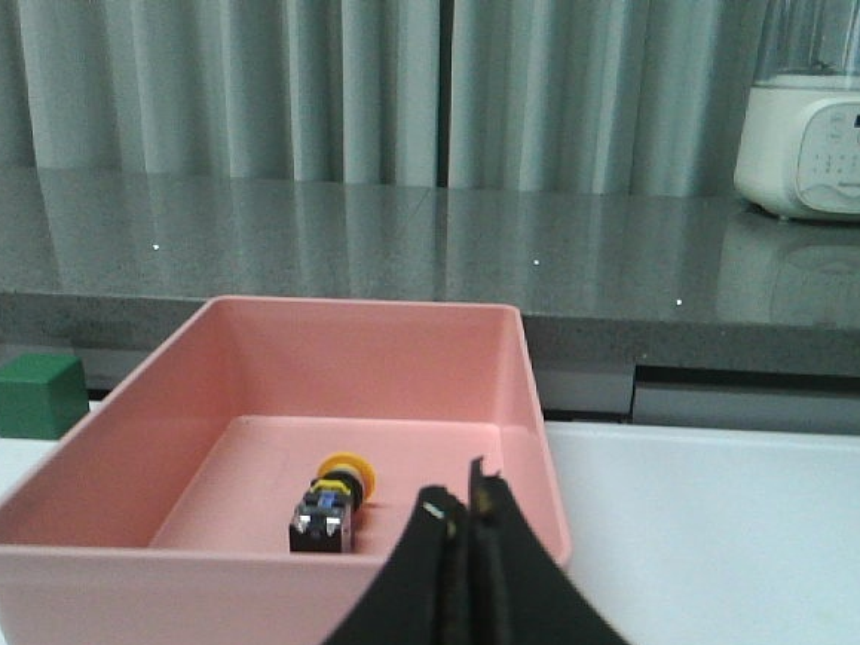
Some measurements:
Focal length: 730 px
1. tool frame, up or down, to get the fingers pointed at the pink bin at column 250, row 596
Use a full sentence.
In the gripper frame, the vertical direction toward the pink bin at column 250, row 596 is down.
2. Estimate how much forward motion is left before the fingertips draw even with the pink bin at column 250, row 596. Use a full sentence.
The axial distance from the jaws to the pink bin at column 250, row 596 is 13.6 centimetres.
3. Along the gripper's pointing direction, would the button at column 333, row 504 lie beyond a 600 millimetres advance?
No
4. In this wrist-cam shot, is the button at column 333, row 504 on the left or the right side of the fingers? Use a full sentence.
With respect to the fingers, the button at column 333, row 504 is located on the left.
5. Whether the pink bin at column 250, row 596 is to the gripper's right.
No
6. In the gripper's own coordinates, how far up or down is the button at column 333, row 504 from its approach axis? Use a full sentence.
The TCP, moving up or down in the end effector's frame to center on the button at column 333, row 504, needs to go 16.6 centimetres down.
